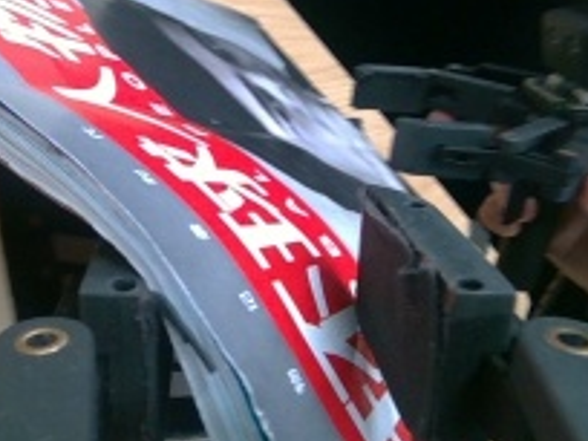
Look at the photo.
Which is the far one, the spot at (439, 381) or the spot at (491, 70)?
spot at (491, 70)
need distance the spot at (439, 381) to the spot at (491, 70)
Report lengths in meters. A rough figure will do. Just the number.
0.33
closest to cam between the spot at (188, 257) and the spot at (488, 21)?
spot at (188, 257)
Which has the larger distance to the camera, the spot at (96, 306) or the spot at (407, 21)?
spot at (407, 21)
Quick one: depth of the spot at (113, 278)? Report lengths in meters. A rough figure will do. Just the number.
0.08
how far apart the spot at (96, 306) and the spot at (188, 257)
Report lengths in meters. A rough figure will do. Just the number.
0.02
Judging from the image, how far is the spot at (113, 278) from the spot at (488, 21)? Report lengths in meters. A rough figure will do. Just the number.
1.22
